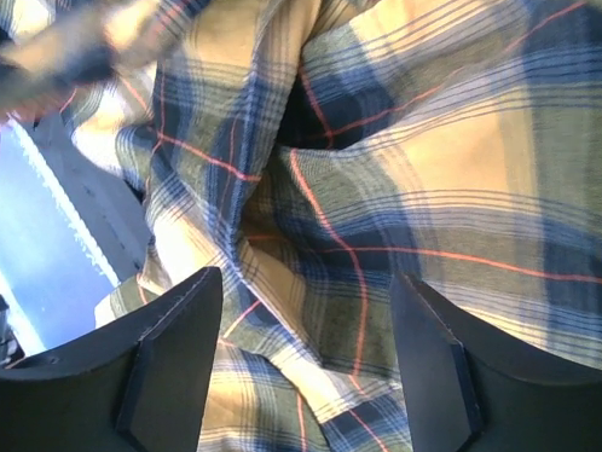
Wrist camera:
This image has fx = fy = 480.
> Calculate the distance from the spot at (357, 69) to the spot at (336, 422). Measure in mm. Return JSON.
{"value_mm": 233}
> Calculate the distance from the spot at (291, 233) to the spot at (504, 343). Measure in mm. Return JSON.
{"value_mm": 177}
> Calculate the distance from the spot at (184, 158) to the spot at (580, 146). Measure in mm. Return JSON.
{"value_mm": 225}
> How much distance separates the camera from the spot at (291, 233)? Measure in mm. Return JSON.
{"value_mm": 258}
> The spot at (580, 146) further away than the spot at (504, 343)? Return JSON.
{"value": true}
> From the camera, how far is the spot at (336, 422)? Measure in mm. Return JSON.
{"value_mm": 317}
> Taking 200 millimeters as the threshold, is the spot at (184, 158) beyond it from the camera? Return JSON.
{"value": true}
